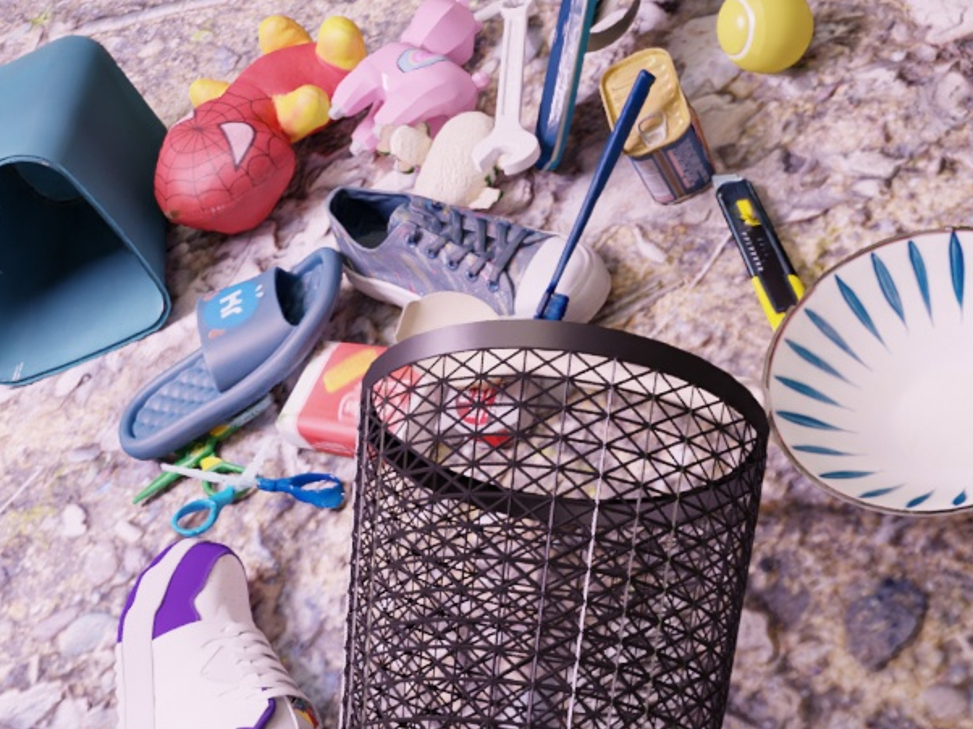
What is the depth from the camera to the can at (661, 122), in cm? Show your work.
Edge pixels: (626, 56), (687, 198)
Physical span across the view: about 10.6 cm
Apparent span = sqrt((687 - 626)^2 + (198 - 56)^2) = 155 px
Focal length: about 1480 px
Distance = focal length * physical span / apparent span = 1480 * 10.6 / 155 = 101.2 cm
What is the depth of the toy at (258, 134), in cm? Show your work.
Edge pixels: (331, 17), (197, 229)
Physical span across the view: about 20.6 cm
Apparent span = sqrt((331 - 197)^2 + (229 - 17)^2) = 251 px
Distance = focal length * physical span / apparent span = 1480 * 20.6 / 251 = 121.5 cm
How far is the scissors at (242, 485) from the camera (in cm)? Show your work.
Edge pixels: (170, 520), (344, 486)
Physical span across the view: about 11.7 cm
Apparent span = sqrt((344 - 170)^2 + (520 - 486)^2) = 177 px
Distance = focal length * physical span / apparent span = 1480 * 11.7 / 177 = 97.8 cm
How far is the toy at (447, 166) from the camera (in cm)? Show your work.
Edge pixels: (383, 138), (486, 138)
Physical span across the view: about 7.6 cm
Apparent span = 486 - 383 = 103 px
Distance = focal length * physical span / apparent span = 1480 * 7.6 / 103 = 109.2 cm
